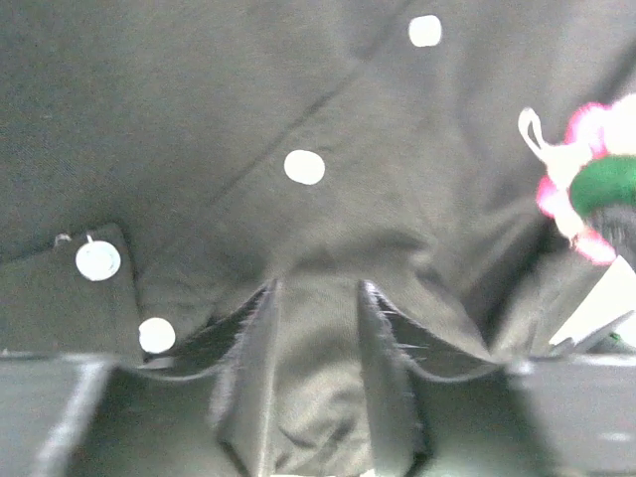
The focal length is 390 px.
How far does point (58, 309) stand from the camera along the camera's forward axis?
0.11 metres

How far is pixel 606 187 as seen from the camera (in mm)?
152

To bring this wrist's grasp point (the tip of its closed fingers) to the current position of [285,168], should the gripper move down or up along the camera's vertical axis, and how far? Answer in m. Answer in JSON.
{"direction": "up", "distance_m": 0.044}

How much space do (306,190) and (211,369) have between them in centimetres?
9.0

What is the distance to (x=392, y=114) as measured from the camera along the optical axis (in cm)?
16.2

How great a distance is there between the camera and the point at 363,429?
0.717 feet

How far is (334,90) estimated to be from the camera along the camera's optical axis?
14.2cm

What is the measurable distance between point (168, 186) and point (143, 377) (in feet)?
0.30

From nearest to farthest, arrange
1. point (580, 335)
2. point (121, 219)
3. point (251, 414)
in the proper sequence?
point (251, 414), point (121, 219), point (580, 335)

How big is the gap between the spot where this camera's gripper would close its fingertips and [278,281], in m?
0.02

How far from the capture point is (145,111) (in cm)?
11.1

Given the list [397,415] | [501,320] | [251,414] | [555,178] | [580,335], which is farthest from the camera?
[580,335]

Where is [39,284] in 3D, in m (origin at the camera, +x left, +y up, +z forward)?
(0.077, -0.012, 0.105)

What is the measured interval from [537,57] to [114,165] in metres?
0.22

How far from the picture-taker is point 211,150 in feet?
0.41

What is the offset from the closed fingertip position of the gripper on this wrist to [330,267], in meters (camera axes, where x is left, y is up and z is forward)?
(-0.006, 0.006, 0.019)

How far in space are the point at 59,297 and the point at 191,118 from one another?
64 millimetres

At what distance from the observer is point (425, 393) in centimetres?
5.2

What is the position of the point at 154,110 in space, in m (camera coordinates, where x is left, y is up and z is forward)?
(0.049, 0.038, 0.112)

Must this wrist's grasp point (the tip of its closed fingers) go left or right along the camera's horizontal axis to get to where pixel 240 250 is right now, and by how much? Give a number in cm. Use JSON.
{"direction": "left", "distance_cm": 2.7}

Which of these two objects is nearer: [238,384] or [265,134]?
[238,384]

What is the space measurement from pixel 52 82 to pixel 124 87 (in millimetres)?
17

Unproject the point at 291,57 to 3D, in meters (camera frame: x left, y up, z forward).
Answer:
(0.010, 0.062, 0.130)

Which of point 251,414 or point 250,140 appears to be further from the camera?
point 250,140

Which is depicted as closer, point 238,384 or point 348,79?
point 238,384

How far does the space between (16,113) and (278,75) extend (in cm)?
7.4

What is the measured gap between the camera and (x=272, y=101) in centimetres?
13.1
